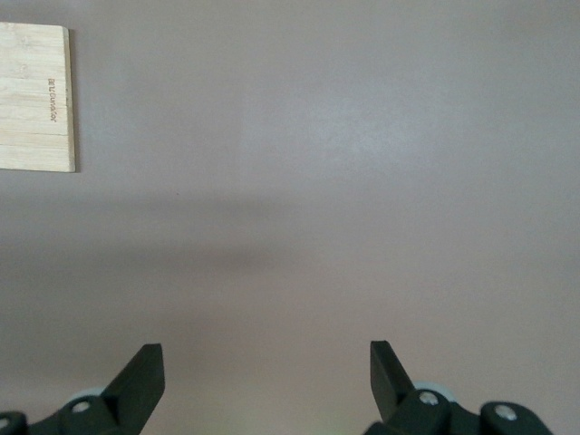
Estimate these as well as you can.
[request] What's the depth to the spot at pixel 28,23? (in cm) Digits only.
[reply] 58.2
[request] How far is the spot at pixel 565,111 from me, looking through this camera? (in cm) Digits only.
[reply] 58.6
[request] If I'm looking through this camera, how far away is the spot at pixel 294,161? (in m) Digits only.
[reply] 0.610
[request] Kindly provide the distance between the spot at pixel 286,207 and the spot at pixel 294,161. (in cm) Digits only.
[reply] 8.2
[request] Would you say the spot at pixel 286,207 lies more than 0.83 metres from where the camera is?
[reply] No.
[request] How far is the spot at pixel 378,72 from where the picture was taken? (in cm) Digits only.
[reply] 58.3
